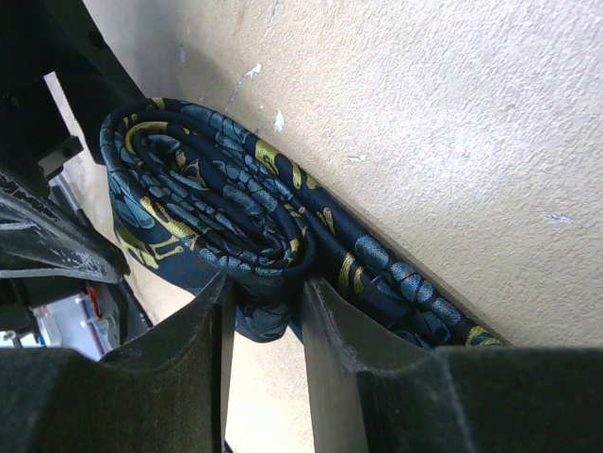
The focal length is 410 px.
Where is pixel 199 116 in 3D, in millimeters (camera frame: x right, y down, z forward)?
(-41, -44, 163)

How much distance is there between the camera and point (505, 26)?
0.288 ft

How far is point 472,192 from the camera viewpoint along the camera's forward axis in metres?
0.102

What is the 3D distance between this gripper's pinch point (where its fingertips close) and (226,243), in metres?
0.023

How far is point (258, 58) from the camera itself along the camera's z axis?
0.146m

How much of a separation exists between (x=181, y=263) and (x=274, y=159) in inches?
1.96

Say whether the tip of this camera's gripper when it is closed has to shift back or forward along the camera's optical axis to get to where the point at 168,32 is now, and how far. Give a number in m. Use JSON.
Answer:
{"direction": "forward", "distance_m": 0.038}

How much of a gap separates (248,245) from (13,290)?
0.329 meters

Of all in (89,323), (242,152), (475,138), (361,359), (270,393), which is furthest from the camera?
(89,323)

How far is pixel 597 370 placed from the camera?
0.114ft

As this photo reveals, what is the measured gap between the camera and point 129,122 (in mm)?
153

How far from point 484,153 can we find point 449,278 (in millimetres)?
35

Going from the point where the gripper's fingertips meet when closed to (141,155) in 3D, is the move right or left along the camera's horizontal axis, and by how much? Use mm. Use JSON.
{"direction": "left", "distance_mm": 47}

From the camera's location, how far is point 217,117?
6.29 inches

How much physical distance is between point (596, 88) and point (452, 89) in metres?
0.028

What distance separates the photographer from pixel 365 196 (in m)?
0.127

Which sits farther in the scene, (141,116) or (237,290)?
(141,116)

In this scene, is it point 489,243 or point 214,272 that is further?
point 214,272

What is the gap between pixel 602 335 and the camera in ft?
0.296

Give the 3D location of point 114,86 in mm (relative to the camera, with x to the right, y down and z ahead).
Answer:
(-83, -62, 176)

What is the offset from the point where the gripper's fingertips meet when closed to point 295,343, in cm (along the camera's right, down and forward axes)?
(0.9, 3.3, 3.0)

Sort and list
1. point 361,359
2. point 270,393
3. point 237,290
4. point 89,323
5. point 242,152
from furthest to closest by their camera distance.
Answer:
point 89,323 > point 270,393 > point 242,152 > point 237,290 > point 361,359

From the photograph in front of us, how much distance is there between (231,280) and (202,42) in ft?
0.339

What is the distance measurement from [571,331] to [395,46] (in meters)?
0.079

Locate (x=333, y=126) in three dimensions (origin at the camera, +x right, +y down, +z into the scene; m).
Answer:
(0.010, -0.031, 0.129)

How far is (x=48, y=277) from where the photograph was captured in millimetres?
368
